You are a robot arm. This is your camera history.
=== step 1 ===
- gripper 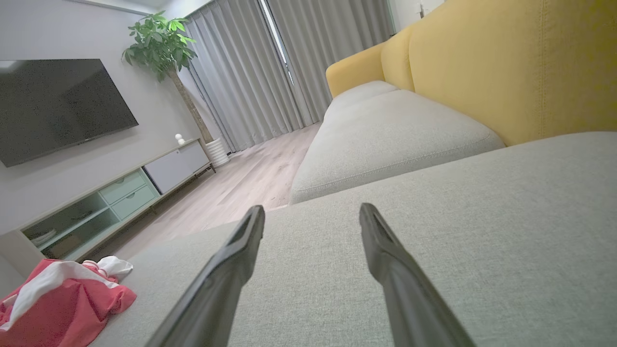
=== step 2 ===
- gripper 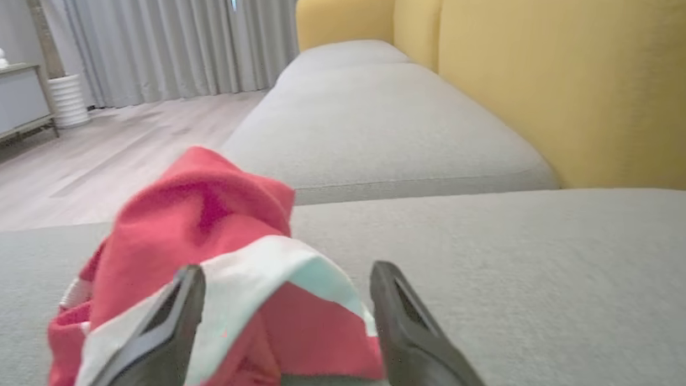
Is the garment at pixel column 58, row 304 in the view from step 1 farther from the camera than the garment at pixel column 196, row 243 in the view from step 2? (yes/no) yes
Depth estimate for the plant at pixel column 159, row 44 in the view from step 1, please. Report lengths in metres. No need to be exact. 2.75 m
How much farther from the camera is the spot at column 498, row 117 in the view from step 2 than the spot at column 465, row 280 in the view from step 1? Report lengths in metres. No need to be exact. 0.71 m
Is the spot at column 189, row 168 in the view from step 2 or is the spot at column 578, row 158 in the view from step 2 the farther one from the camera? the spot at column 578, row 158 in the view from step 2
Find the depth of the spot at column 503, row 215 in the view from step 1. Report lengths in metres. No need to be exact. 0.25 m
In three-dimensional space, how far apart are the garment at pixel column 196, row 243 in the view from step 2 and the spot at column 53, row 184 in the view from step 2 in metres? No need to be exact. 2.09 m
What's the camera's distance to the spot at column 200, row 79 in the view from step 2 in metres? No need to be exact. 3.65 m
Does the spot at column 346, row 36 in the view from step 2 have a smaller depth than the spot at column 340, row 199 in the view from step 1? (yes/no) no
